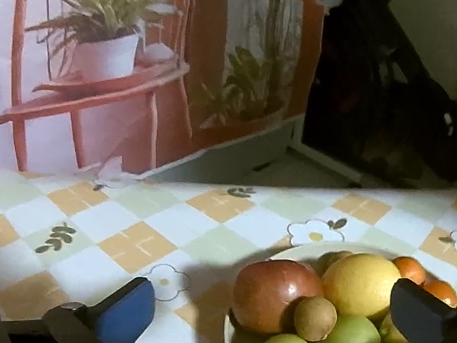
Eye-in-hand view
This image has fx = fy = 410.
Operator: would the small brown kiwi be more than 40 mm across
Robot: No.
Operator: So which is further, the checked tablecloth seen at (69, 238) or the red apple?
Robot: The checked tablecloth.
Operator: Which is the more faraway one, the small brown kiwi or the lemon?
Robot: The lemon.
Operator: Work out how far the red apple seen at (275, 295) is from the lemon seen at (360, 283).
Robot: 66 mm.
